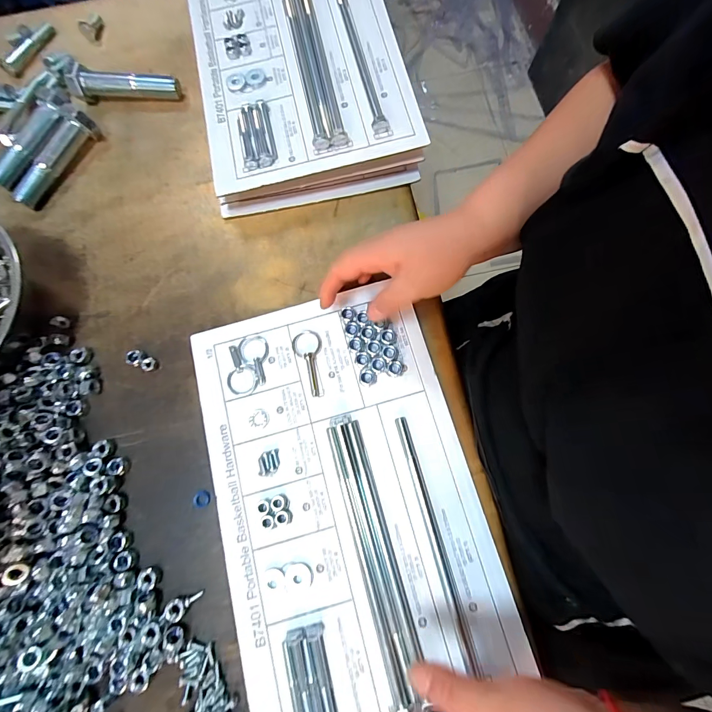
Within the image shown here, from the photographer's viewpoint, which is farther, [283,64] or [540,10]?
[540,10]

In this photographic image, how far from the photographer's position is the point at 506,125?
1342 mm

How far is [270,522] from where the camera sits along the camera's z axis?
1.053 ft

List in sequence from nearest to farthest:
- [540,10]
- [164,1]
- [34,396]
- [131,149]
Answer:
[34,396]
[131,149]
[164,1]
[540,10]

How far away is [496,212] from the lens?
0.27 m

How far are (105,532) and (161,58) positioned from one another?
578mm

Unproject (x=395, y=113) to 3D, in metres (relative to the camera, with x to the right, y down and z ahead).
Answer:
(0.042, -0.255, 0.387)

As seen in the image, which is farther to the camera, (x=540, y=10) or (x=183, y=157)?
(x=540, y=10)

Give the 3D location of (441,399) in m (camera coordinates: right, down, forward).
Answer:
(0.082, 0.042, 0.345)

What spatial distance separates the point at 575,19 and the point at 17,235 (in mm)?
1460

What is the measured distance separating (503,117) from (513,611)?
1.57 meters

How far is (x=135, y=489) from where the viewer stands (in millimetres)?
348

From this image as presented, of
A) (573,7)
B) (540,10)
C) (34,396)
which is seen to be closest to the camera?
(34,396)

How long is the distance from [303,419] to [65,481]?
0.21 metres

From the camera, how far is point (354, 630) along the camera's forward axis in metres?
0.30

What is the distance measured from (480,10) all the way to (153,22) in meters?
1.57

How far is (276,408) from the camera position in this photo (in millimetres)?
352

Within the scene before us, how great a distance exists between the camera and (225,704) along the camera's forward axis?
29.3 cm

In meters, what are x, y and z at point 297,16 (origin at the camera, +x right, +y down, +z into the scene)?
(-0.066, -0.393, 0.431)

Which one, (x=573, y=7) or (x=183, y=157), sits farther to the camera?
(x=573, y=7)

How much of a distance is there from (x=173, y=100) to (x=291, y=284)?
0.967ft

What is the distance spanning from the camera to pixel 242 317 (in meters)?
0.39

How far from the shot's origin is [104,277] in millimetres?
411
